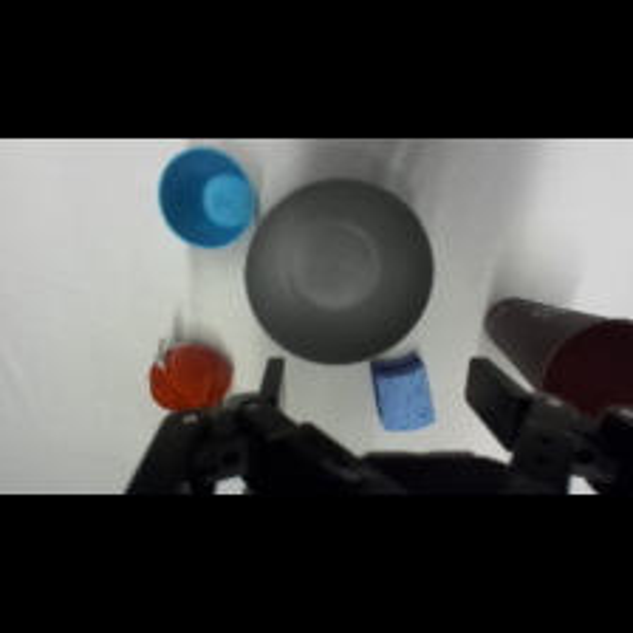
If I tell a helper to swap the sponge with the brown cup located at (x=566, y=354), in which direction would they carry the sponge across the image, right or left? -> Right
Pushing the small blue cup located at (x=207, y=199) away from the sponge: right or left, camera view? -> Left
Trimming the picture strip by strip from its bottom, does the small blue cup located at (x=207, y=199) survive longer than the sponge? -> Yes
